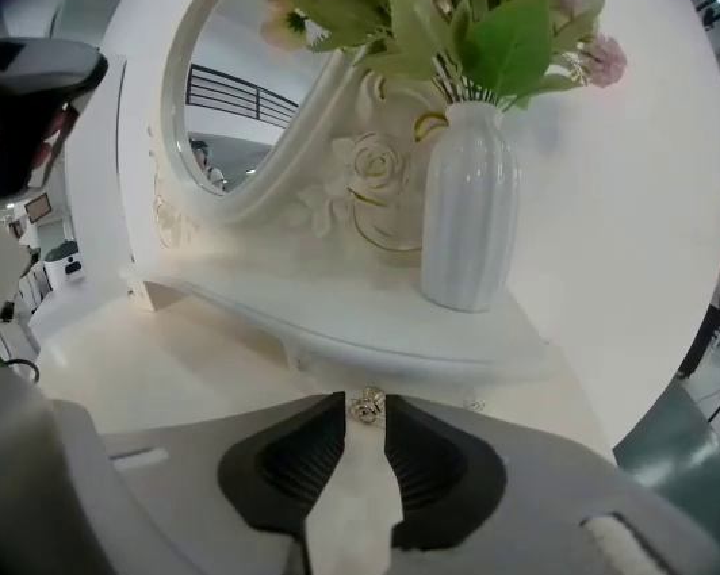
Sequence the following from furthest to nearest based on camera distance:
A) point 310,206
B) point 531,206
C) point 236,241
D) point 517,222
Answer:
point 236,241, point 310,206, point 531,206, point 517,222

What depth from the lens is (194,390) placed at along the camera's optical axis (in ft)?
0.571

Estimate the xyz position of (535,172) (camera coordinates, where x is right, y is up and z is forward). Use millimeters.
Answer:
(152, 104, 133)

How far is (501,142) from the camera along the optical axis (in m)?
0.084

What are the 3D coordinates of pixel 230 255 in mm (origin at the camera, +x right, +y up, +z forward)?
(-213, 55, 308)

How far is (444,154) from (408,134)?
91mm

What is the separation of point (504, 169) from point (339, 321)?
12.5 centimetres

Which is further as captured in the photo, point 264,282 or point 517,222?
point 264,282

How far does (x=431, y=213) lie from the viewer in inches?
4.52

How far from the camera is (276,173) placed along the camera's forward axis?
0.692ft

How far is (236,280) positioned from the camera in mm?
194

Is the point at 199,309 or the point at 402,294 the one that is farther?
the point at 199,309

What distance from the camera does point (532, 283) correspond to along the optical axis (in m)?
0.168

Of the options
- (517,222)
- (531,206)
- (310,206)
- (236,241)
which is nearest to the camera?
(517,222)

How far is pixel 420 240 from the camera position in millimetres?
189

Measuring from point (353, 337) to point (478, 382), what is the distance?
2.57 inches

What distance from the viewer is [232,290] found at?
0.554 ft

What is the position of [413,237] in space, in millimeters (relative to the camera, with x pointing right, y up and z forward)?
(51, 48, 190)

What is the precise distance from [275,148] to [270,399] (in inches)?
10.55

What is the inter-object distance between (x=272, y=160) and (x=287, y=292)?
6.41 inches

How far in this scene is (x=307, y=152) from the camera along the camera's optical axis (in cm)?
19.1

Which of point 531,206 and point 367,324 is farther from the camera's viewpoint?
point 531,206

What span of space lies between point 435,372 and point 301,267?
0.634 feet
